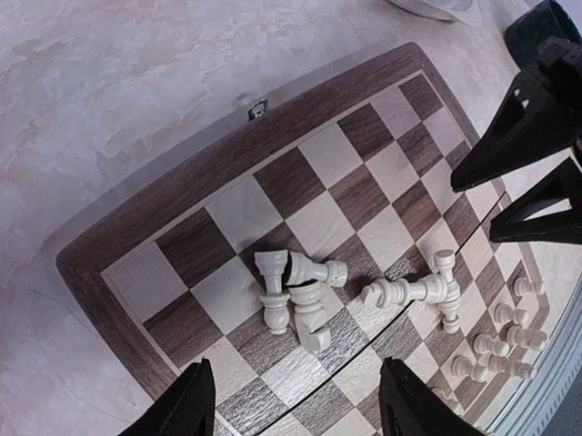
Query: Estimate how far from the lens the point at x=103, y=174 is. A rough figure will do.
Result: About 17 cm.
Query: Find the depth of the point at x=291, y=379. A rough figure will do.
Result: About 16 cm.
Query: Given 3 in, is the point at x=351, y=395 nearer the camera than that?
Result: No.
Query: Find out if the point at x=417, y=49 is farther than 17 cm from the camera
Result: Yes.
